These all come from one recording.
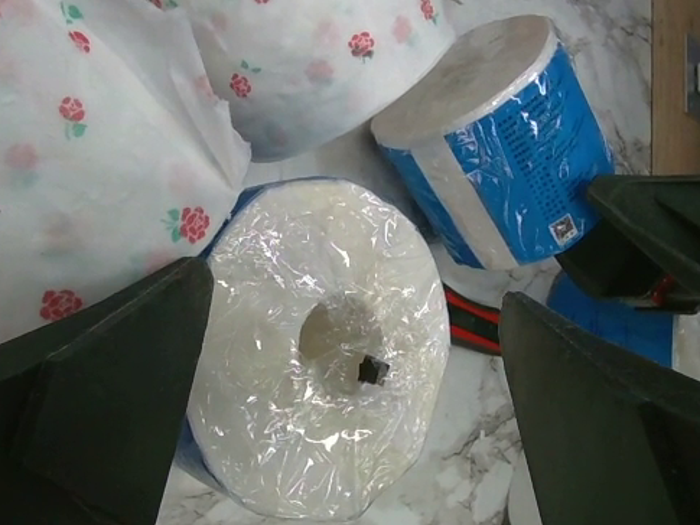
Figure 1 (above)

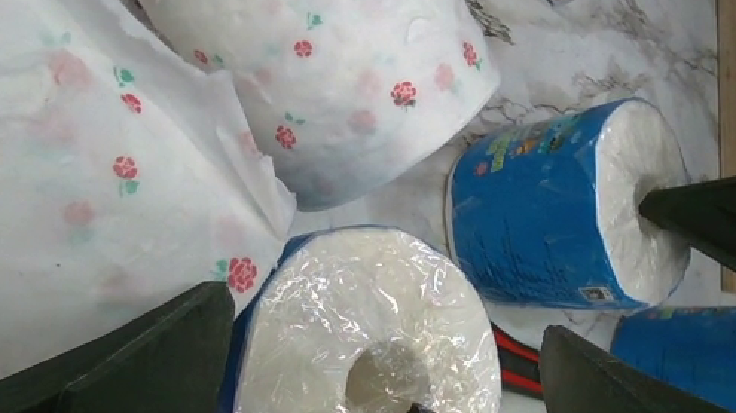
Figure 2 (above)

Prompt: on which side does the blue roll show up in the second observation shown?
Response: right

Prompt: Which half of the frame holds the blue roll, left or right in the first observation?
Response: right

